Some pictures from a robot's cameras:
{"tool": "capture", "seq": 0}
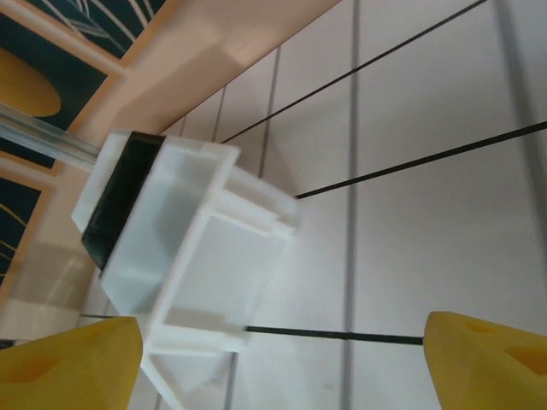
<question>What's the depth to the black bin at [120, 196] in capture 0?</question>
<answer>39.1cm</answer>
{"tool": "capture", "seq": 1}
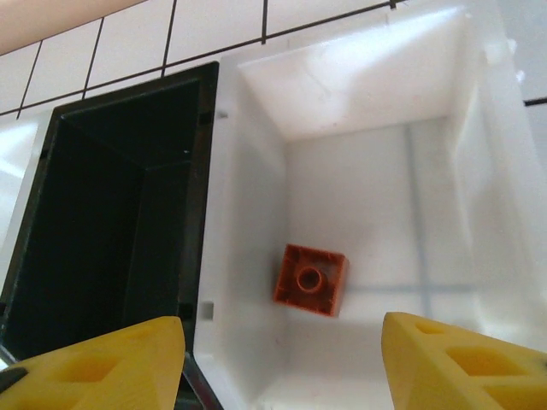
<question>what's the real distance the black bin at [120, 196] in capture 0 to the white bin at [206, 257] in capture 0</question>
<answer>22.5cm</answer>
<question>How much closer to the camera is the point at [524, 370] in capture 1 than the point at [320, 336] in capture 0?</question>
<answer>14.5cm</answer>
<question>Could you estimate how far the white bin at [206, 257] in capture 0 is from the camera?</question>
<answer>21.6cm</answer>
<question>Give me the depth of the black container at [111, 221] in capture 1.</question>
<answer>23.3cm</answer>
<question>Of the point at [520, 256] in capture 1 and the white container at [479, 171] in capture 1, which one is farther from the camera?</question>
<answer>the white container at [479, 171] in capture 1</answer>
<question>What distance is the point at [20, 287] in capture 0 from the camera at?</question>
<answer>55.1cm</answer>
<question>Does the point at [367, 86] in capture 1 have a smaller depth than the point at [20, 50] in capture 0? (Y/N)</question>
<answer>Y</answer>
